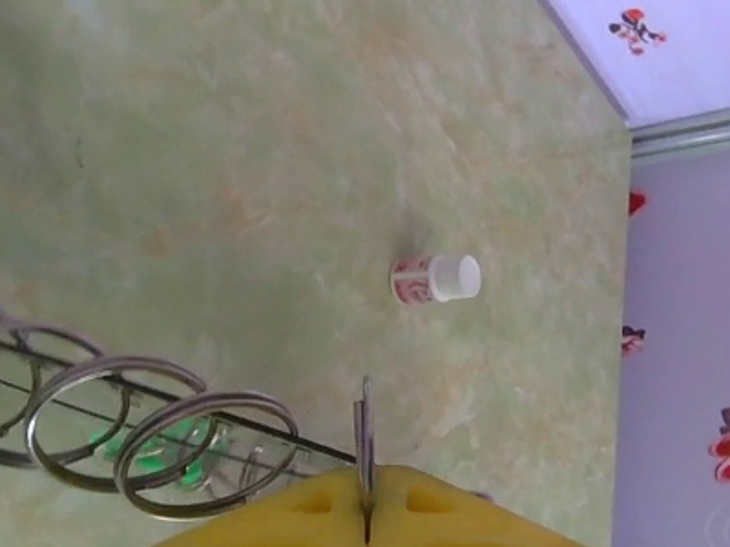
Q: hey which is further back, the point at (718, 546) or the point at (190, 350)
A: point at (718, 546)
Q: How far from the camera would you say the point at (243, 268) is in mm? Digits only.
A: 361
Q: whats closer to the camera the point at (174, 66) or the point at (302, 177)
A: point at (174, 66)
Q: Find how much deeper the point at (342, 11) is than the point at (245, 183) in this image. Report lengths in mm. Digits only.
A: 72
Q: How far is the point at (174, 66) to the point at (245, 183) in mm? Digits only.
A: 67
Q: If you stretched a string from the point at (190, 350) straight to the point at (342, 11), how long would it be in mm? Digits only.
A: 234
